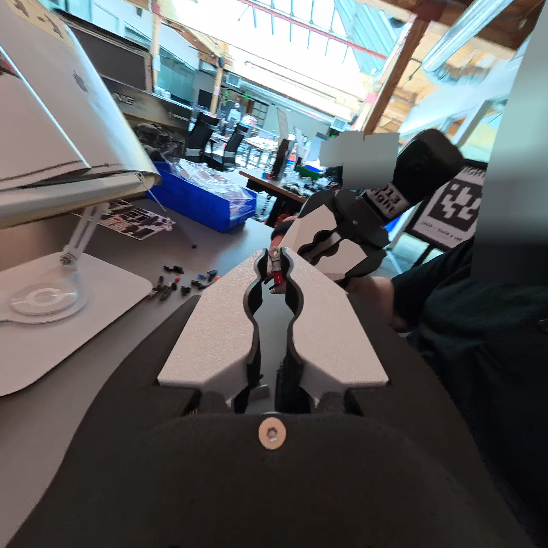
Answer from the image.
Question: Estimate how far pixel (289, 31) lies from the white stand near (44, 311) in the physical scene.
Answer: 271.0 in.

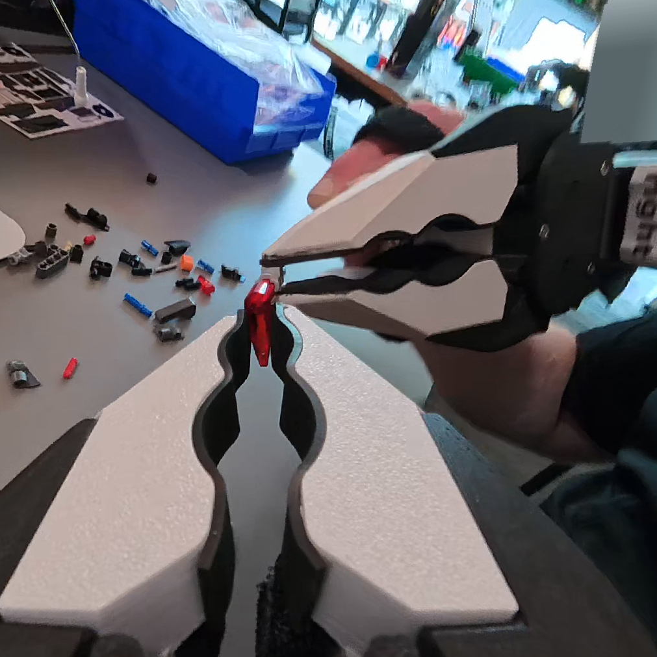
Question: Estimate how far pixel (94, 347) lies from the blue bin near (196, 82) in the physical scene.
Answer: 15.7 in.

